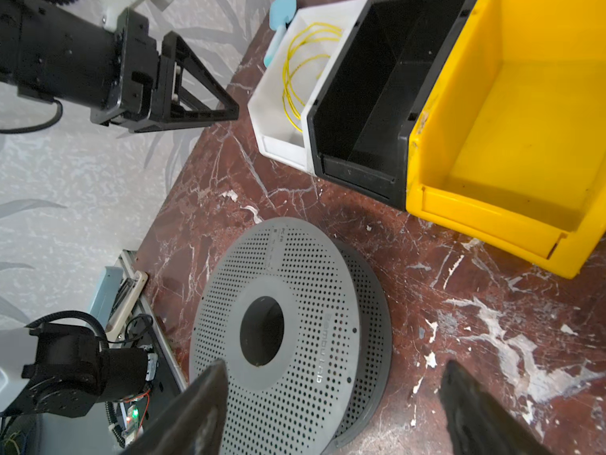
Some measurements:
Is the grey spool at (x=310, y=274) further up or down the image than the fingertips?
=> up
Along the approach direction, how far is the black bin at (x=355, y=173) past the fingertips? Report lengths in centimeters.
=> 19.9 cm
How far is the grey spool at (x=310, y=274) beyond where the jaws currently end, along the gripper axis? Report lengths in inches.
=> 4.9 in
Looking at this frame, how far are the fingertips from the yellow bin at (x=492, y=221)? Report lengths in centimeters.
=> 15.8 cm
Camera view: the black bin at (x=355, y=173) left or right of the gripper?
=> right
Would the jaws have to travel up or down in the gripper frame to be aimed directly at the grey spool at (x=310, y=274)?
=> down
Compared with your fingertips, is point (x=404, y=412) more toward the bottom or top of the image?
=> bottom
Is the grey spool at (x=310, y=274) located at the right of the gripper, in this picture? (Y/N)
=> N
